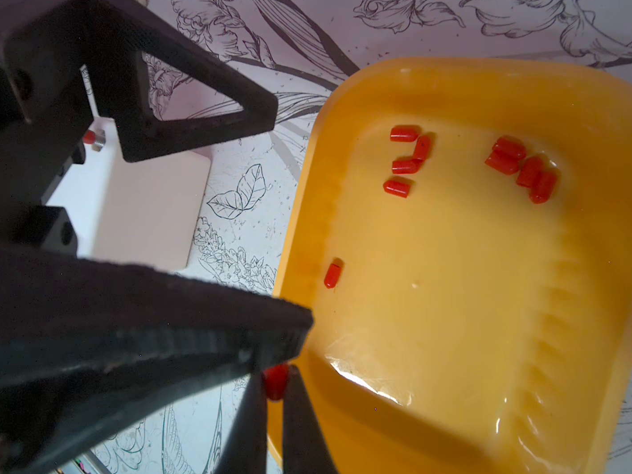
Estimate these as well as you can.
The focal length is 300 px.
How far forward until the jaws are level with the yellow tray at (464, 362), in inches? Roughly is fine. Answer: 3 in
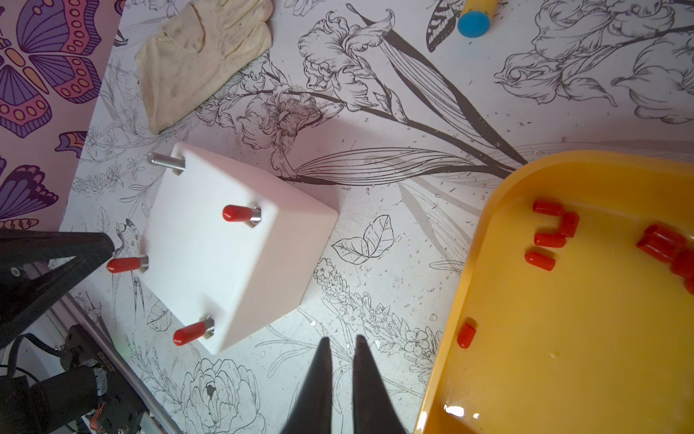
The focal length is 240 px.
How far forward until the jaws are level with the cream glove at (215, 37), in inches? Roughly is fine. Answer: 13 in
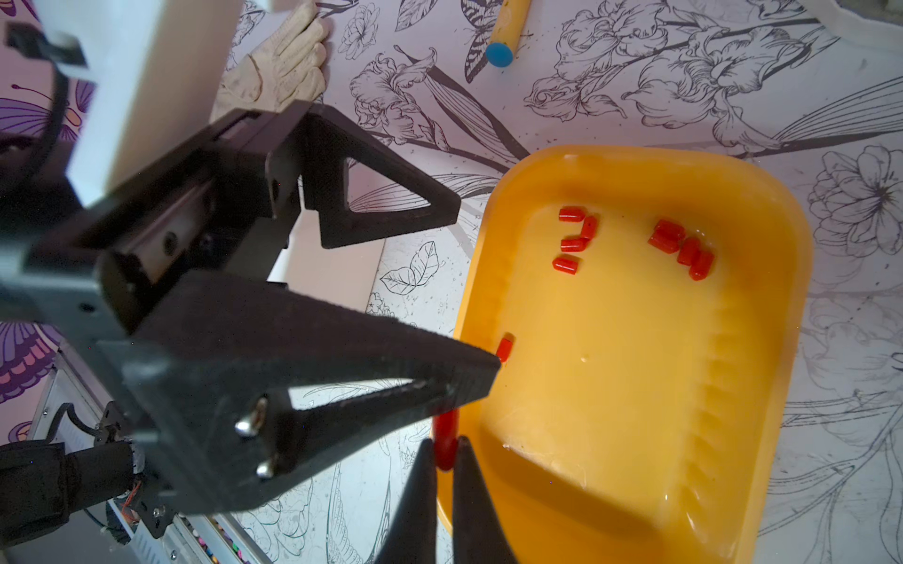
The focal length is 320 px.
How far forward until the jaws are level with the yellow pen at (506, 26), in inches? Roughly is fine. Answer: 11 in
